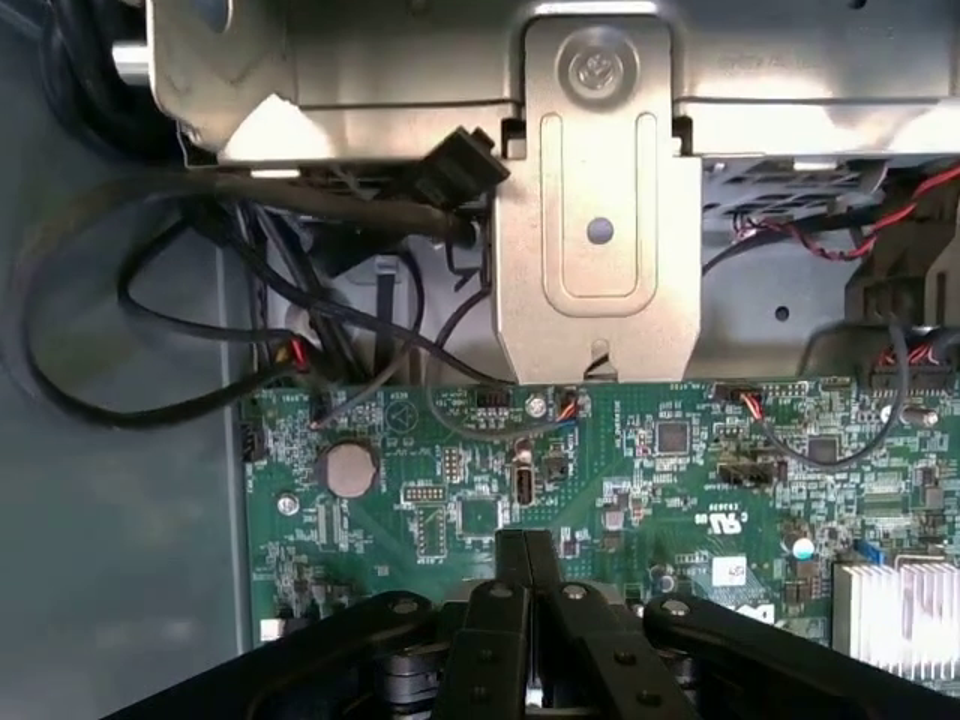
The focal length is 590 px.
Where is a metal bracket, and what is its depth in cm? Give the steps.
Pixel: (602, 194)
Edge pixels: (497, 199), (699, 199)
Apparent size = 699 - 497 = 202 px
Actual size ~ 4.8 cm
Distance from the camera = focal length * actual size / apparent size = 590 * 4.8 / 202 = 14.0 cm
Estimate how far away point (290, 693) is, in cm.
8.0
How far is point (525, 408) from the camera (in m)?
0.223
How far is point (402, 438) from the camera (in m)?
0.224
